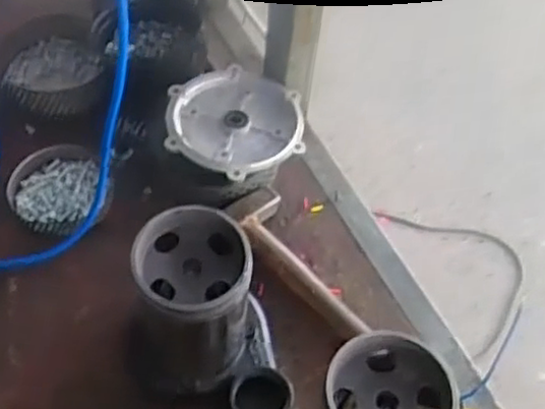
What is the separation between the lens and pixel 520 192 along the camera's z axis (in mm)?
1777

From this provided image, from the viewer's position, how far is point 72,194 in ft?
2.43

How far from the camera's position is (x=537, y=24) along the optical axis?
2.08 metres

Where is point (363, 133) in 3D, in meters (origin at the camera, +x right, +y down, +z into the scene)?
(0.245, -0.190, 1.890)

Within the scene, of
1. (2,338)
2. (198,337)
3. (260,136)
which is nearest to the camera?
(198,337)

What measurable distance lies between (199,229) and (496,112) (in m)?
1.53

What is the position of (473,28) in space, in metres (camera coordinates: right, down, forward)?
(0.583, -0.509, 2.036)

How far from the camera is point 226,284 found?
21.08 inches

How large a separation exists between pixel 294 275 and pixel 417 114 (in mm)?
1324

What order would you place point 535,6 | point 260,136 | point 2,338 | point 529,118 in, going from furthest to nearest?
point 535,6 → point 529,118 → point 260,136 → point 2,338

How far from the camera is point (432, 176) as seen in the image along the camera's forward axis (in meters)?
1.83

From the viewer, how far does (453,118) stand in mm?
1902

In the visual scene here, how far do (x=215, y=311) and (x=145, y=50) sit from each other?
1.233 ft

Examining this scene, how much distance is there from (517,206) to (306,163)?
3.675 feet

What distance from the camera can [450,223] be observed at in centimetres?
176.2

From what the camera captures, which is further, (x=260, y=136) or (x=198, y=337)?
(x=260, y=136)

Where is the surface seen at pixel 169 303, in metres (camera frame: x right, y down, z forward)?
(-0.077, 0.074, 0.524)

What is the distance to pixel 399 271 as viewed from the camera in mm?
716

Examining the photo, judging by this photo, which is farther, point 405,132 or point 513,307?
point 405,132

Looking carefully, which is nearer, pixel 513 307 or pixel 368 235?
pixel 368 235

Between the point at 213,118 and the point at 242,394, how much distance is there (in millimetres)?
288

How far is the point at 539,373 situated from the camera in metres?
1.52

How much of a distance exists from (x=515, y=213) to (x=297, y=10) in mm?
1209
